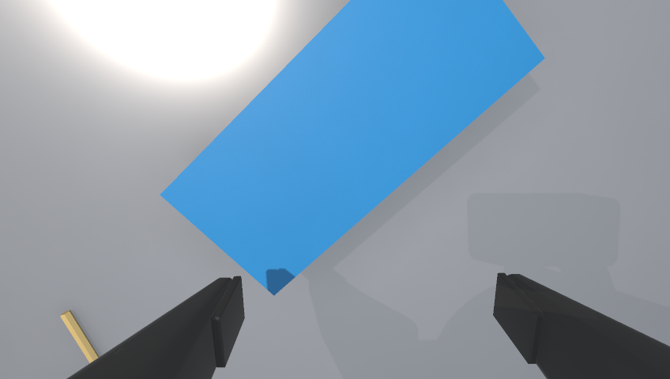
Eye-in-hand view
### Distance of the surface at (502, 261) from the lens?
It's 17.0 cm away.

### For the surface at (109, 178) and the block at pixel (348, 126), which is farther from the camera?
The farther one is the surface at (109, 178).

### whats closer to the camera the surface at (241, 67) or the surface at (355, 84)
The surface at (355, 84) sits closer.

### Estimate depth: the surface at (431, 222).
It's about 16.4 cm away.

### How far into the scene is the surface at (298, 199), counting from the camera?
About 12.8 cm.

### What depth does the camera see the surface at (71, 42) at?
About 14.1 cm from the camera.

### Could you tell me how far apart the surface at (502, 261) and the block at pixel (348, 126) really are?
10.3 cm

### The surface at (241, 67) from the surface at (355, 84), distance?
Around 5.3 cm.

